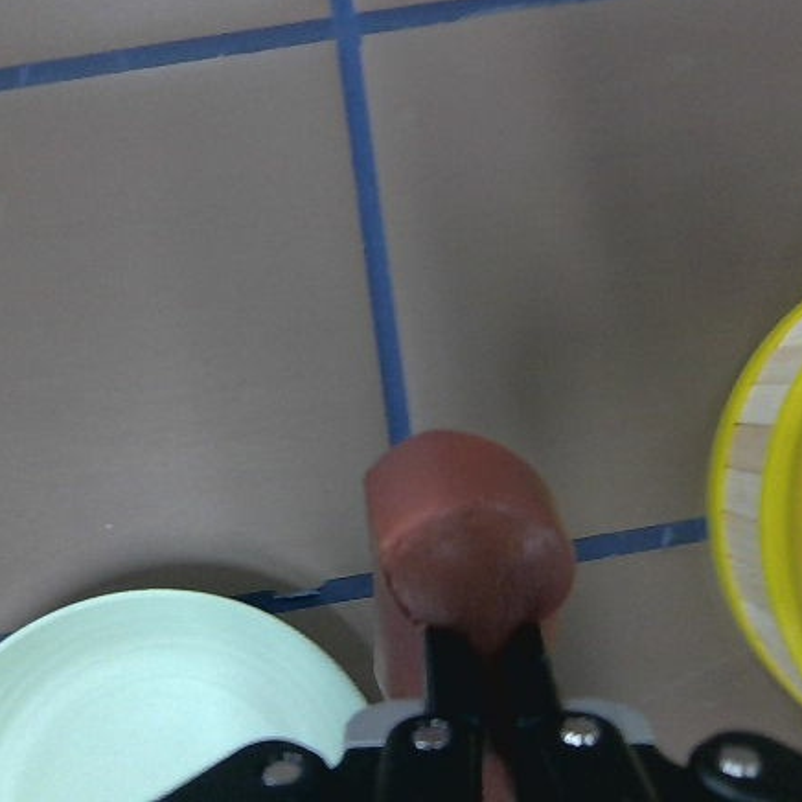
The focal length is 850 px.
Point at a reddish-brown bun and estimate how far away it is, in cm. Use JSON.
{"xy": [468, 534], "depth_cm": 14.6}
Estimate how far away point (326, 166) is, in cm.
37.3
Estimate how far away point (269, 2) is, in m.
0.376
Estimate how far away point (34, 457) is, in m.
0.366
